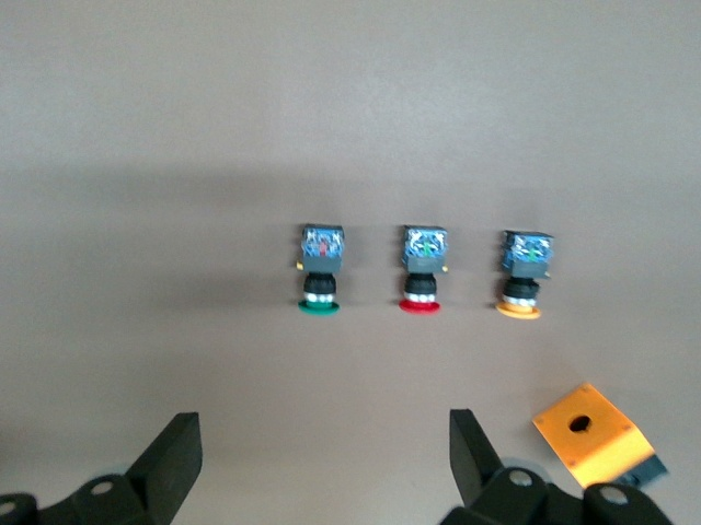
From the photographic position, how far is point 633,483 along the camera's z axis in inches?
15.18

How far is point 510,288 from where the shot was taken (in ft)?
1.265

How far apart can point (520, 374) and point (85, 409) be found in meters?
0.438

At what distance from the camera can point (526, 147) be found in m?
0.372

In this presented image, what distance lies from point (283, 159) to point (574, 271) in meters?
0.293

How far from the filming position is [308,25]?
337 mm

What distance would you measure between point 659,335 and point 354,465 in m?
0.344

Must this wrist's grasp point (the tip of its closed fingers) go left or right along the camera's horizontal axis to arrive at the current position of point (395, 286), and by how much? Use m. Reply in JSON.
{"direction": "right", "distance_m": 0.051}

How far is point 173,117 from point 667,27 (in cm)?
41.8

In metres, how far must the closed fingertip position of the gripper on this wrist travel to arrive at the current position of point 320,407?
0.281

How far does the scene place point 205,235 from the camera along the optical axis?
37.8 cm

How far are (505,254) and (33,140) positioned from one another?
0.417 m

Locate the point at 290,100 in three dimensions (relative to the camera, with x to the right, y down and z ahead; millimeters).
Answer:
(-52, -137, 351)

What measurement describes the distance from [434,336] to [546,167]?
0.613 ft

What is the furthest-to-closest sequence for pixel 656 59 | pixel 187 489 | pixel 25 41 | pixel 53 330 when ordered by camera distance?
pixel 53 330 > pixel 656 59 > pixel 25 41 > pixel 187 489

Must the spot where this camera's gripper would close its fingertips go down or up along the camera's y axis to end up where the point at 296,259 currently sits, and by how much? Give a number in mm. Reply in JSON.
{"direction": "up", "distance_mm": 64}

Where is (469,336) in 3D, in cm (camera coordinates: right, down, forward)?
(11.5, 7.1, 41.8)

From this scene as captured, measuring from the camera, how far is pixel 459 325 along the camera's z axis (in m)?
0.415

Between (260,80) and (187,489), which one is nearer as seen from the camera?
(187,489)

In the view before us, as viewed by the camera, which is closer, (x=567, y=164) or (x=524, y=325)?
(x=567, y=164)

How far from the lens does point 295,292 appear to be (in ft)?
1.302

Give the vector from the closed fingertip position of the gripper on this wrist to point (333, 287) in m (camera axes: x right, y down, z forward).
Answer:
(-0.006, -0.040, 0.209)

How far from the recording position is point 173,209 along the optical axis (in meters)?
0.370

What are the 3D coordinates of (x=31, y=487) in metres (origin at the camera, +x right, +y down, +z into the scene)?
(-0.333, 0.231, 0.436)

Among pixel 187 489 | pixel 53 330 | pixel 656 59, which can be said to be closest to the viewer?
pixel 187 489

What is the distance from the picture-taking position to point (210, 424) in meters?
0.429

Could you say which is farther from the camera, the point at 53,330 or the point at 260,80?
the point at 53,330
